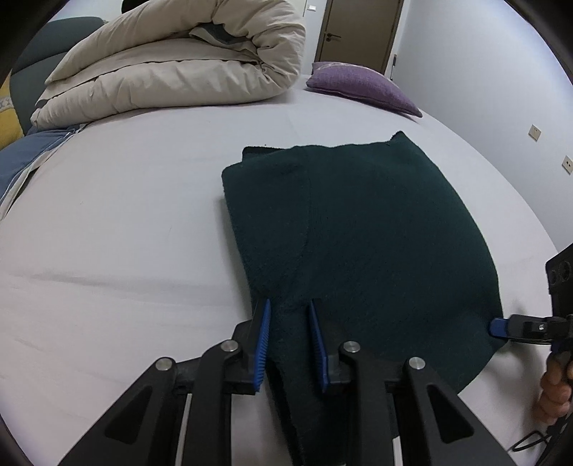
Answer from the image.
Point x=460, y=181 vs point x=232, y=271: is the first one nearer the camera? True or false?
false
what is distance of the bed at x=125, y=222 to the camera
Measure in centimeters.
16.1
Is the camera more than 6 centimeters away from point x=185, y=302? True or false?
true
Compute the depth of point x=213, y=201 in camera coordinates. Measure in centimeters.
19.0
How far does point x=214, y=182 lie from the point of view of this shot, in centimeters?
20.7
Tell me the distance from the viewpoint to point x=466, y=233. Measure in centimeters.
15.4
